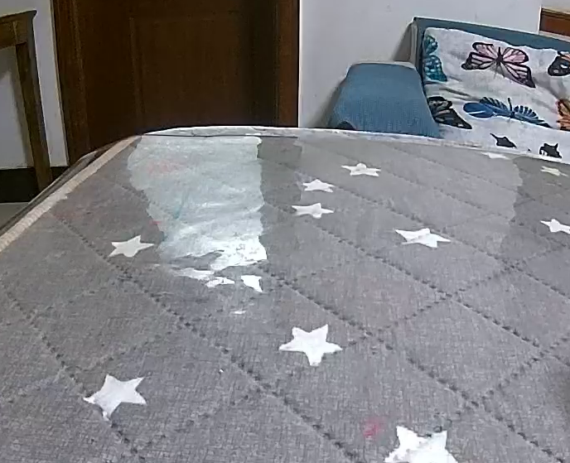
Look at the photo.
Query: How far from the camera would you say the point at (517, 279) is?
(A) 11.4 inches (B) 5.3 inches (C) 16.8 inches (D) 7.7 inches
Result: A
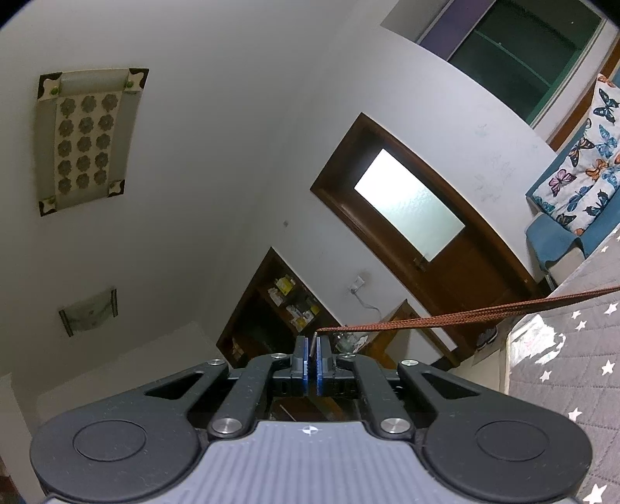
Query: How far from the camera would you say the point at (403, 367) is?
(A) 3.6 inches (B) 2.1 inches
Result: A
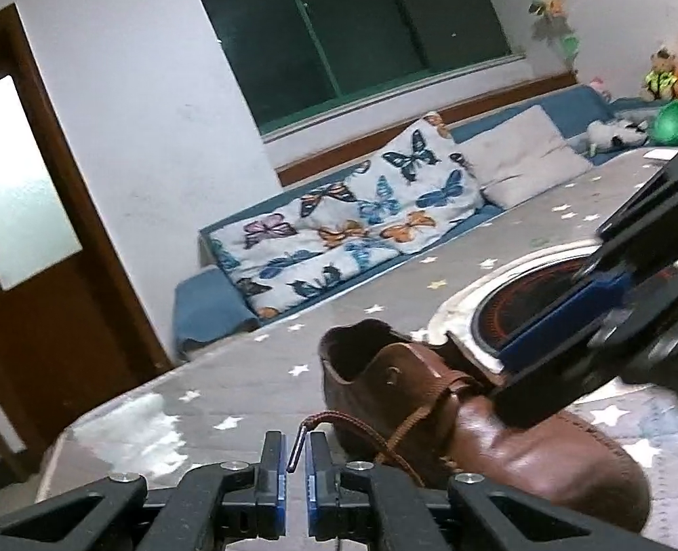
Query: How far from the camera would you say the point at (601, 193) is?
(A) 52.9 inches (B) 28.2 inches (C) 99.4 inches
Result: B
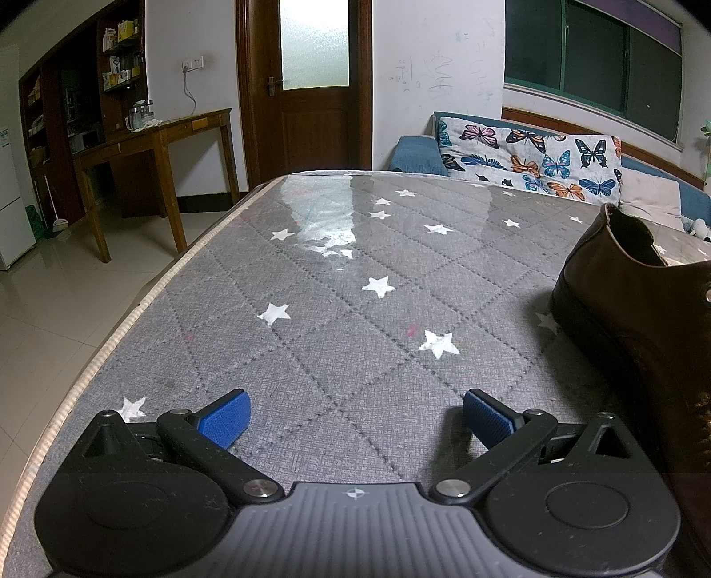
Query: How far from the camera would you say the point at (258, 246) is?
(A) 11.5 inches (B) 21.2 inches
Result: A
